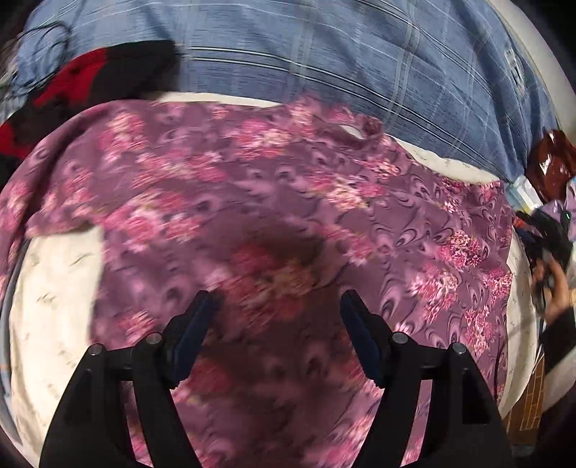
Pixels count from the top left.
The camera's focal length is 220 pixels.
Looking at this photo, would you say the spot at pixel (180, 411) is nearer to the camera than the spot at pixel (289, 265)?
Yes
Looking at this photo, would you say the spot at pixel (354, 141) is nearer to the camera than the spot at pixel (176, 292)?
No
Looking at this photo, would you say the spot at pixel (166, 337) is nearer to the camera than the spot at pixel (135, 257)?
Yes
Please estimate how far the spot at pixel (180, 411) lies from the spot at pixel (135, 257). [mm]
roughly 95 millimeters
